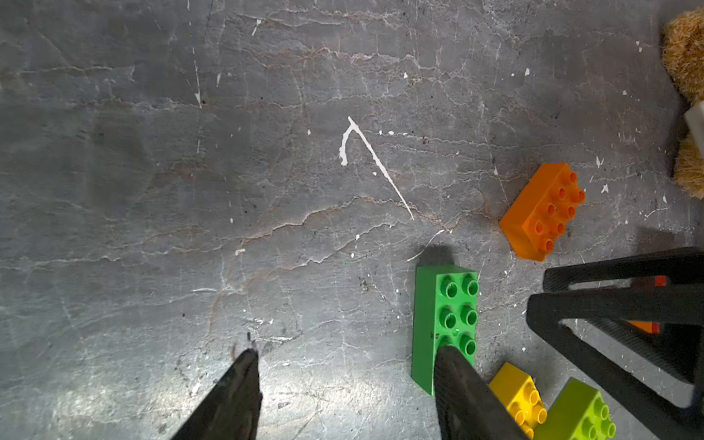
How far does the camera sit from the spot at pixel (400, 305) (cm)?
20 cm or so.
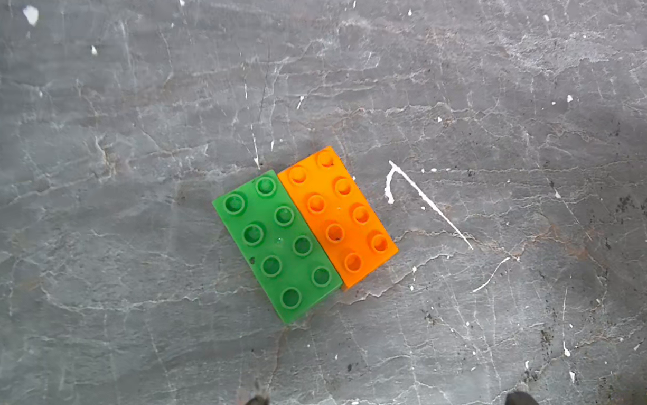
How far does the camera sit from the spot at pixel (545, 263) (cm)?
20 cm or so.
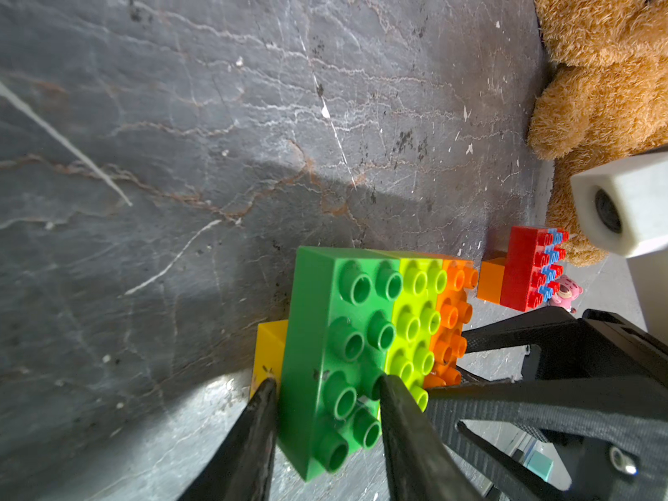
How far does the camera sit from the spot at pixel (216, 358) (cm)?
10 cm or so.
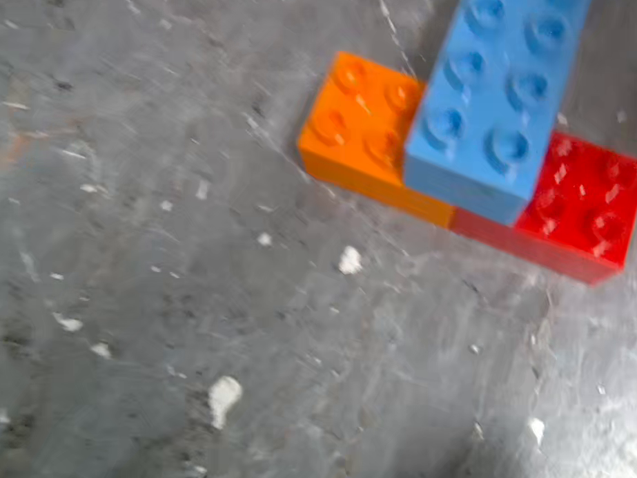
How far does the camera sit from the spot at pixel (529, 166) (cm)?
11 cm or so.
